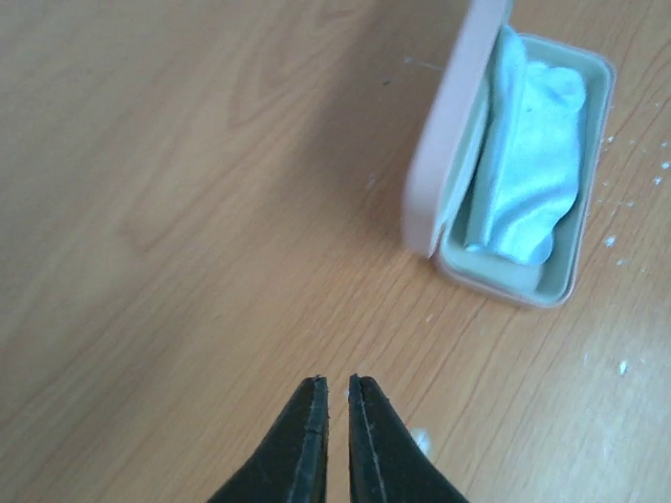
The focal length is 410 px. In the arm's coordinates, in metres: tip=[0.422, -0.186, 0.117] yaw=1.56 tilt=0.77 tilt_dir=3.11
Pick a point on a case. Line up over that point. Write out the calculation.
Case: at (438, 191)
Where the gripper would land: (333, 401)
Error right in the picture ≈ 0.037 m
Error up in the picture ≈ 0.072 m
Picture right, in the arm's axes = (cos(yaw), sin(yaw)) = (cos(1.56), sin(1.56)) = (0.011, 1.000)
Picture up, in the arm's axes = (-sin(yaw), cos(yaw)) = (-1.000, 0.011)
Move = error right × picture right + error up × picture up = 0.037 × (0.011, 1.000) + 0.072 × (-1.000, 0.011) = (-0.072, 0.038) m
Target = tip + move = (0.422, -0.186) + (-0.072, 0.038) = (0.350, -0.148) m
Length of the move = √((-0.072)² + 0.038²) = 0.081 m
Already lined up (within 0.02 m)? 0.081 ≥ 0.02, so no
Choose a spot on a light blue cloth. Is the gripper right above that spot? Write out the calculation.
Light blue cloth: at (527, 173)
Where the gripper would land: (333, 401)
Error right in the picture ≈ 0.109 m
Error up in the picture ≈ 0.119 m
Picture right, in the arm's axes = (cos(yaw), sin(yaw)) = (cos(1.56), sin(1.56)) = (0.011, 1.000)
Picture up, in the arm's axes = (-sin(yaw), cos(yaw)) = (-1.000, 0.011)
Move = error right × picture right + error up × picture up = 0.109 × (0.011, 1.000) + 0.119 × (-1.000, 0.011) = (-0.118, 0.110) m
Target = tip + move = (0.422, -0.186) + (-0.118, 0.110) = (0.304, -0.076) m
Length of the move = √((-0.118)² + 0.110²) = 0.161 m
Lined up (within 0.02 m)? 0.161 ≥ 0.02, so no
